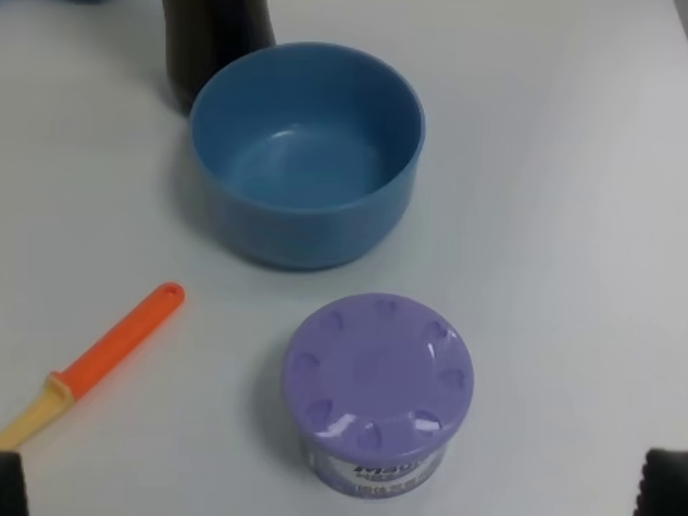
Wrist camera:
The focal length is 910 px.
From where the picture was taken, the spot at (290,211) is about 410 mm away.
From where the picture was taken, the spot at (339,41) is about 564 mm away.
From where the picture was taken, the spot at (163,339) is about 430 mm away.
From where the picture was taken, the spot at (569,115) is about 532 mm away.
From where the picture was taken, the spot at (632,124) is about 530 mm away.
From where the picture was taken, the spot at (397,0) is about 591 mm away.
